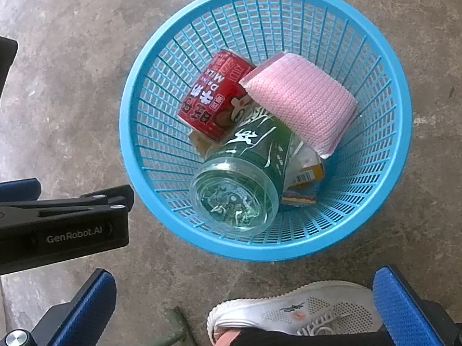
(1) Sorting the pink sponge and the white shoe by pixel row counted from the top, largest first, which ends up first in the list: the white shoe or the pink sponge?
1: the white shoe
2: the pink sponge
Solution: 1
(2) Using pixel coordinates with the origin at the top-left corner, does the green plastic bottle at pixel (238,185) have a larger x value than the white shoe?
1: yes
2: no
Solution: 2
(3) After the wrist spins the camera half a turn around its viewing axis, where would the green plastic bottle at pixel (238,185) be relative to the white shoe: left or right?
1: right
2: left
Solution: 1
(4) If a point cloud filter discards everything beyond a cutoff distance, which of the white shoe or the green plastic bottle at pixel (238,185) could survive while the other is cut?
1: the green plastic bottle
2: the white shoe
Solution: 1
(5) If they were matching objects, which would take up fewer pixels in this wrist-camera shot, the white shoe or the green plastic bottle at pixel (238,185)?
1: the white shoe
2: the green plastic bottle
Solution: 1
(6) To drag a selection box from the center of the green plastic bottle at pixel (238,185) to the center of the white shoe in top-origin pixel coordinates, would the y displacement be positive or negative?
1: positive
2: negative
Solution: 1
